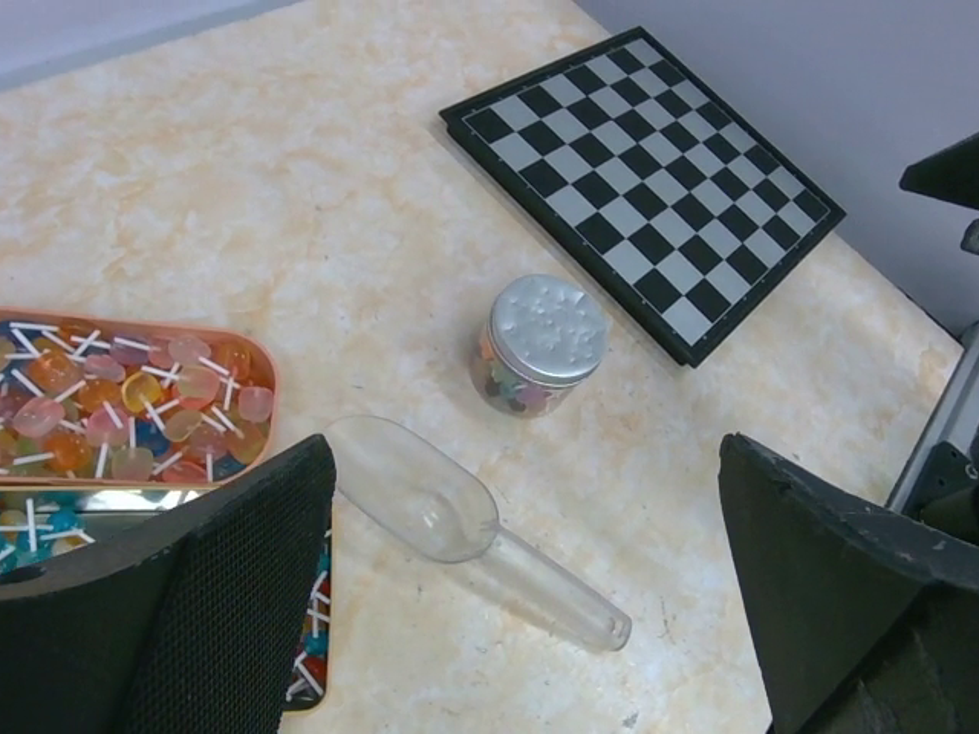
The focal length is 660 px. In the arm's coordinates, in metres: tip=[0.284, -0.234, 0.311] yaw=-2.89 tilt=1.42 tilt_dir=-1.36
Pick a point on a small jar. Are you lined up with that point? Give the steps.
Small jar: at (540, 350)
Spot straight below the gripper: (381, 647)
Error right in the image ~ 0.076 m
Error up in the image ~ 0.179 m
Image right, in the arm's axes = (cos(yaw), sin(yaw)) = (cos(-2.89), sin(-2.89)) = (-0.969, -0.249)
Image up, in the arm's axes = (-sin(yaw), cos(yaw)) = (0.249, -0.969)
Move = error right * image right + error up * image up = 0.076 * (-0.969, -0.249) + 0.179 * (0.249, -0.969) = (-0.029, -0.192) m
Target = tip + move = (0.284, -0.234) + (-0.029, -0.192) = (0.255, -0.426) m
Distance to move = sqrt((-0.029)**2 + (-0.192)**2) = 0.194 m
Lined up (within 0.02 m)? 0.194 >= 0.02, so no
